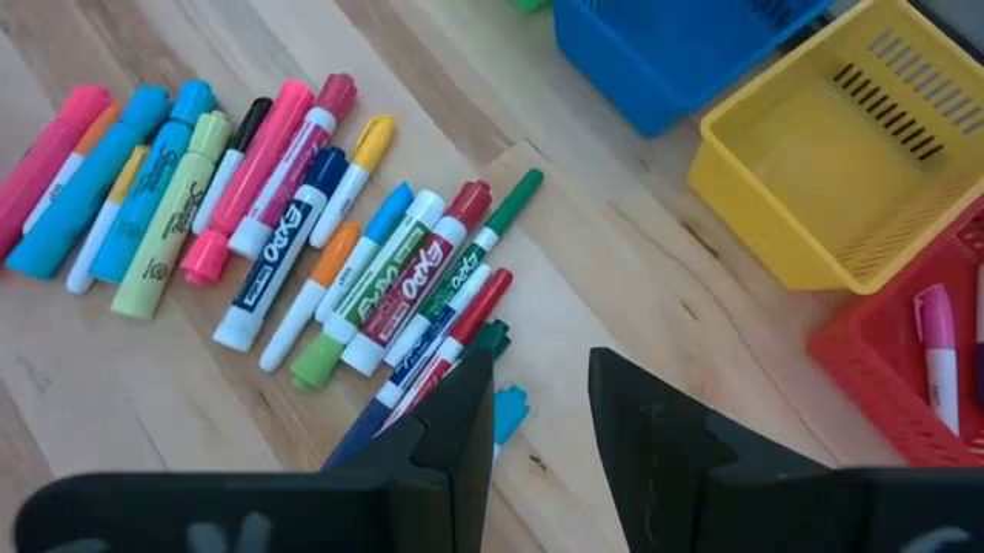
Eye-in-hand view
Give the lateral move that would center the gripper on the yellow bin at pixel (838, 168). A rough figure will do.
Right 8 inches.
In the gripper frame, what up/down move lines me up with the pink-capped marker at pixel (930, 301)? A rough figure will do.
Down 2 inches.
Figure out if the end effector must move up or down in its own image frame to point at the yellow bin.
Up.
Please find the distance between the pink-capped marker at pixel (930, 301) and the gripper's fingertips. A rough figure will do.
Approximately 12 inches.
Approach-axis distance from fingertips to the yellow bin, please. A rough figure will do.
Approximately 8 inches.
